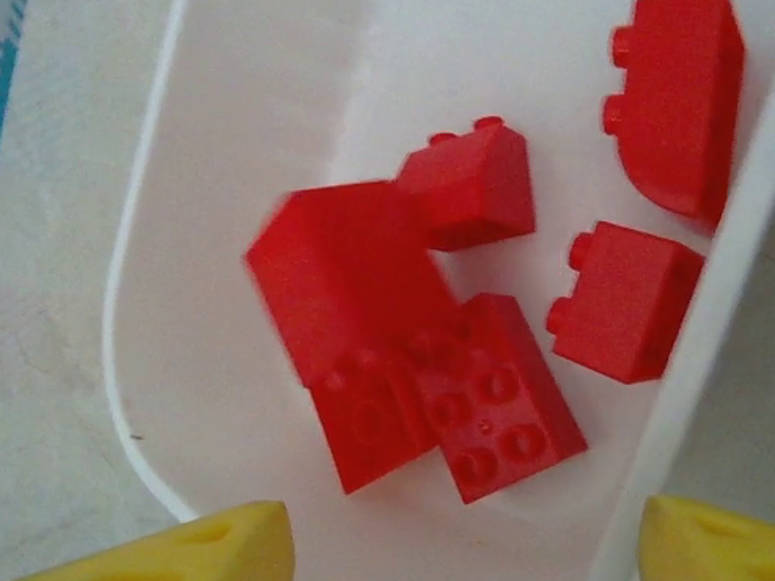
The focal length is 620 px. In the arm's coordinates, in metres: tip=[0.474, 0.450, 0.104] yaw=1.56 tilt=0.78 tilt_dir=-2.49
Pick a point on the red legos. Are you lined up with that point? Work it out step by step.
Red legos: at (477, 328)
Spot straight below the gripper: (624, 466)
Gap right in the image ≈ -0.029 m
Gap up in the image ≈ 0.037 m
Image right, in the arm's axes = (cos(yaw), sin(yaw)) = (cos(1.56), sin(1.56)) = (0.011, 1.000)
Image up, in the arm's axes = (-sin(yaw), cos(yaw)) = (-1.000, 0.011)
Move = gap right * image right + gap up * image up = -0.029 * (0.011, 1.000) + 0.037 * (-1.000, 0.011) = (-0.037, -0.029) m
Goal = tip + move = (0.474, 0.450) + (-0.037, -0.029) = (0.437, 0.421) m
Length of the move = sqrt((-0.037)^2 + (-0.029)^2) = 0.047 m
Lined up (within 0.02 m)? 0.047 >= 0.02, so no
